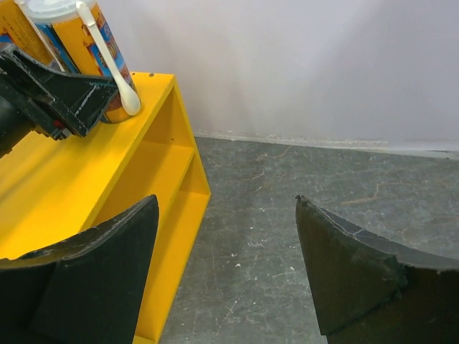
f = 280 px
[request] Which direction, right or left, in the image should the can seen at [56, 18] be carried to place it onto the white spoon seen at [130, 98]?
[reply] right
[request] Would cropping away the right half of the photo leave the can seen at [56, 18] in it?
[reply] yes
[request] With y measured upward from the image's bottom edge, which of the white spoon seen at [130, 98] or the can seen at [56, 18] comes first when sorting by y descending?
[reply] the can
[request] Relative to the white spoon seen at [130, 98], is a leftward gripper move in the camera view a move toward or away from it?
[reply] toward
